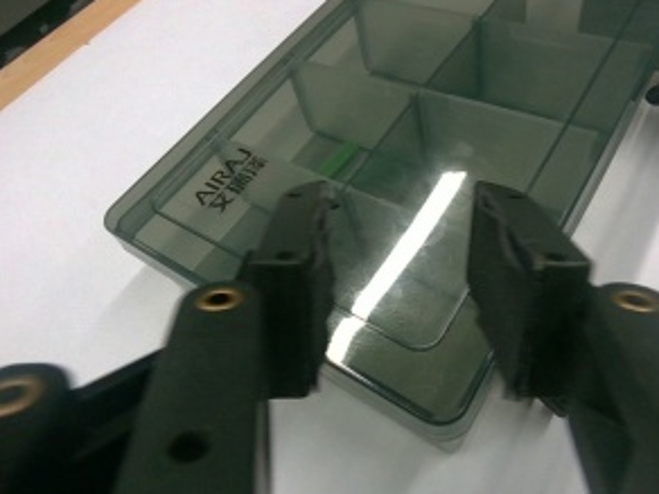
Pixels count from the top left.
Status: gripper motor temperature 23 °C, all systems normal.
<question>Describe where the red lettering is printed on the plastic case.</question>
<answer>The lettering on the case is black, not red, and it is printed near a corner of the lid.</answer>
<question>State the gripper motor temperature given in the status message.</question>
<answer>23 °C</answer>
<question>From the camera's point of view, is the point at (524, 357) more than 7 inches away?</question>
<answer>No</answer>
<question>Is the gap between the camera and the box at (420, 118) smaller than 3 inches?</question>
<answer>No</answer>
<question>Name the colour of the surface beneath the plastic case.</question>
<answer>The surface beneath the case is white.</answer>
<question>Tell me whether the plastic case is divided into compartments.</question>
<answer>Yes, it is.</answer>
